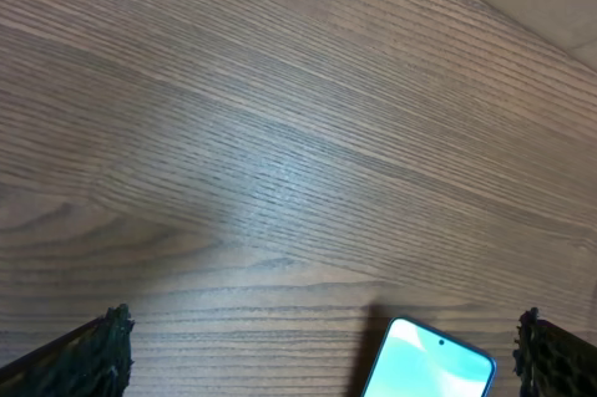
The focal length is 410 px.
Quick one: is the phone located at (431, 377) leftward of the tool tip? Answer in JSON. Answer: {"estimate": false}
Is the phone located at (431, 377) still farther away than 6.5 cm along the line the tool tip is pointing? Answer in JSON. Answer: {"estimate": true}
